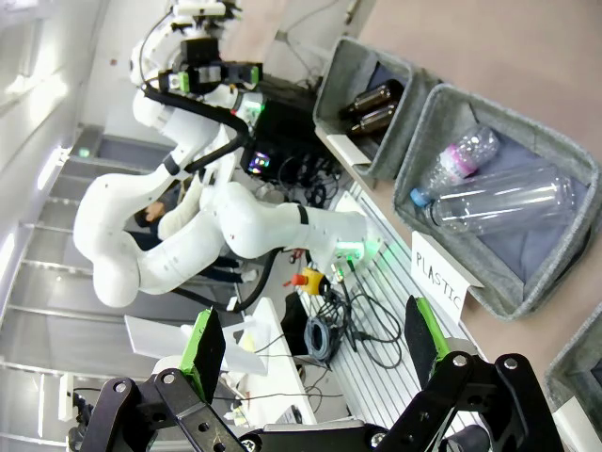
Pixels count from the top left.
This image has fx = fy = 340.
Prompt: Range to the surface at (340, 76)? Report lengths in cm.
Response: 74.3 cm.

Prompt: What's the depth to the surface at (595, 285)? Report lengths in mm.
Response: 308 mm.

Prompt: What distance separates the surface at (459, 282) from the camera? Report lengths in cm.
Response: 41.8 cm.

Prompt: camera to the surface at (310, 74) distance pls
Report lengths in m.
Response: 2.134 m.

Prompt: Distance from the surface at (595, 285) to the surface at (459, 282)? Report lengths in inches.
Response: 7.5 in.

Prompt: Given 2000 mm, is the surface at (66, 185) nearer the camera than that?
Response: No.

